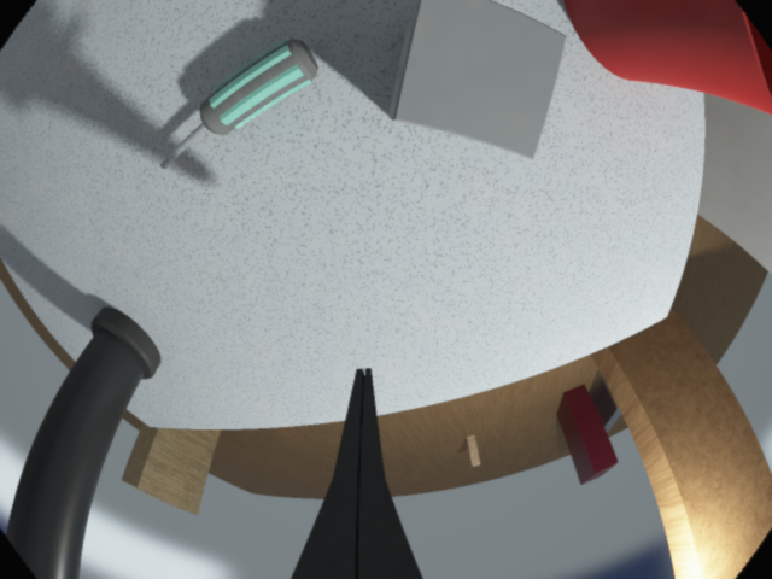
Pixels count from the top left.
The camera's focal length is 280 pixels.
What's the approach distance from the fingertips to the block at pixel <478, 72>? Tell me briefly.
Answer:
Looks like 1.7 centimetres.
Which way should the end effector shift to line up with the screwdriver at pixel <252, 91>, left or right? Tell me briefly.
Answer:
Left for the screwdriver at pixel <252, 91>.
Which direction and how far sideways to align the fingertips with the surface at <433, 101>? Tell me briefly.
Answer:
Just about 2.3 centimetres right.
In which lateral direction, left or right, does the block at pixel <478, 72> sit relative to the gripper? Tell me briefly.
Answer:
Right!
